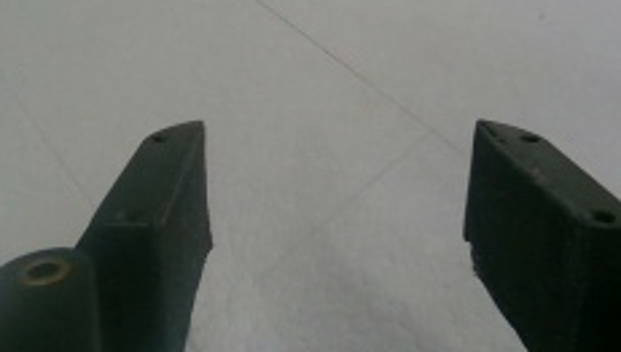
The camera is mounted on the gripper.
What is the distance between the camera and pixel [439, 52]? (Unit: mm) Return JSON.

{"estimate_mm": 195}

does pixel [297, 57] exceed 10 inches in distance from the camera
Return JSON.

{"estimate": false}

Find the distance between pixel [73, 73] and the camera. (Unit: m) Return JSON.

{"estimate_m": 0.210}

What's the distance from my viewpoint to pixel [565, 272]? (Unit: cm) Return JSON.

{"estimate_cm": 7.6}

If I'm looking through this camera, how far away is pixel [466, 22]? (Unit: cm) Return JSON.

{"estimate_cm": 20.0}

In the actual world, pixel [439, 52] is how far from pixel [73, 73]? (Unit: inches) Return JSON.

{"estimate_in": 5.2}

